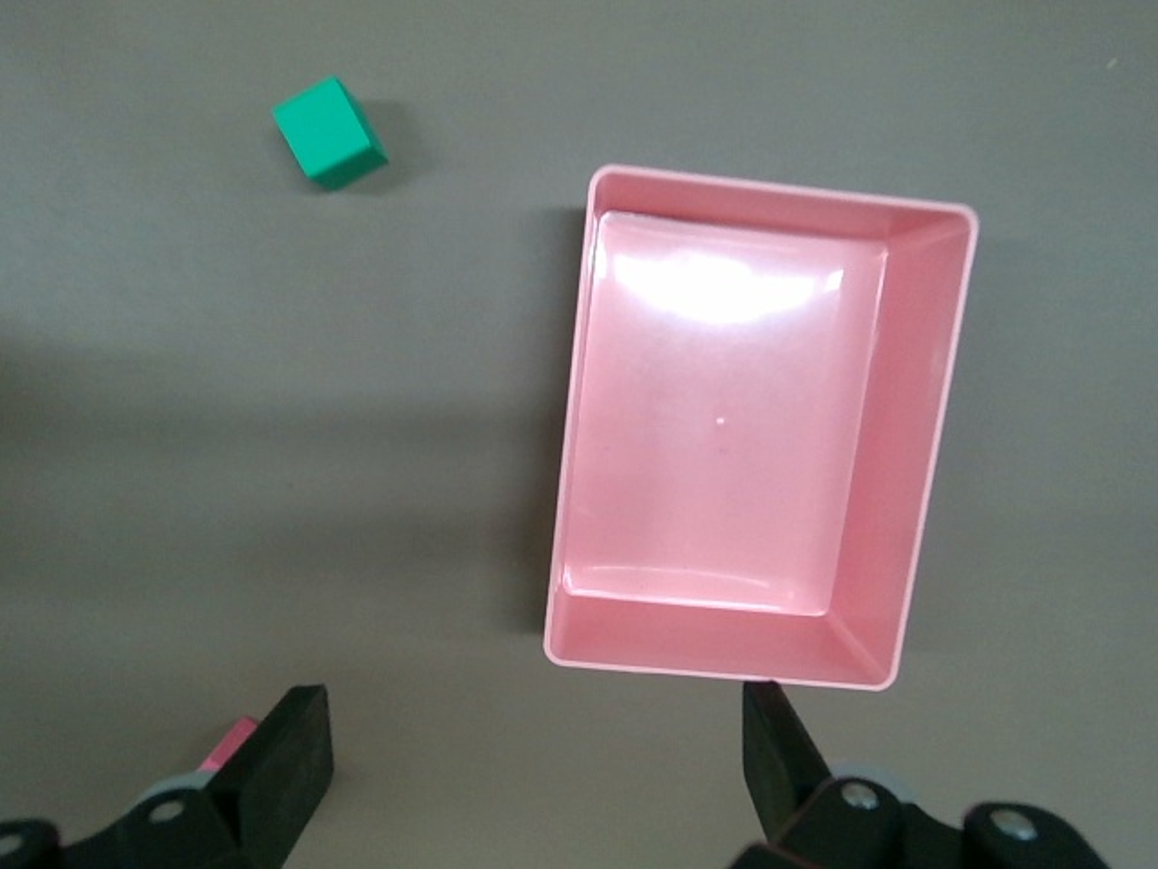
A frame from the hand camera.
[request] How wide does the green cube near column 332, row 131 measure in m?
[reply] 0.054
